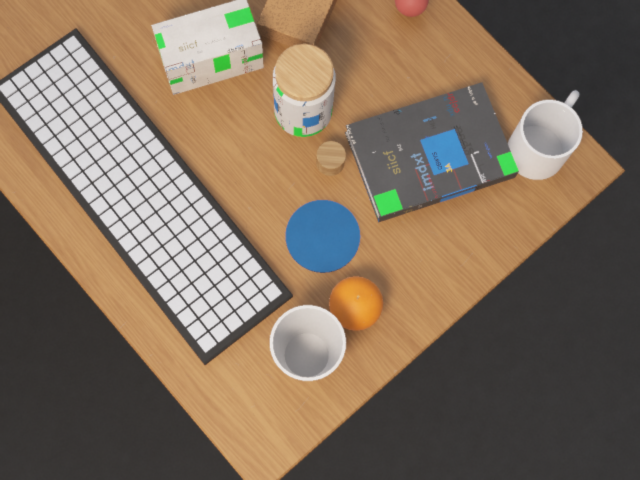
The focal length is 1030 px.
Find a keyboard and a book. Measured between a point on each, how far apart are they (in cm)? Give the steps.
Keyboard: pixel (142, 196), depth ≈ 122.9 cm
Book: pixel (430, 151), depth ≈ 124.2 cm
Difference across the image ≈ 34.8 cm
Depth difference = 124.2 − 122.9 = 1.3 cm
Total distance = √(difference across the image² + depth difference²) = √(34.8² + 1.3²) = 34.8 cm
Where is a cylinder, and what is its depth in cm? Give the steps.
Pixel: (330, 158)
Edges: (331, 141), (331, 175)
Size in the image = 175 − 141 = 34 px
True size ≈ 4.1 cm
Distance from the camera = focal length × true size / size in the image = 1030 × 4.1 / 34 = 124.2 cm
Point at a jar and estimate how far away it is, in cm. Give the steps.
Pixel: (303, 90)
Edges: (273, 90), (333, 90)
Size in the image = 333 − 273 = 60 px
True size ≈ 6.8 cm
Distance from the camera = focal length × true size / size in the image = 1030 × 6.8 / 60 = 116.7 cm
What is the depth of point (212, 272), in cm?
120.5
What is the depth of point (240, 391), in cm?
118.7
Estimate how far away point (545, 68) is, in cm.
195.8
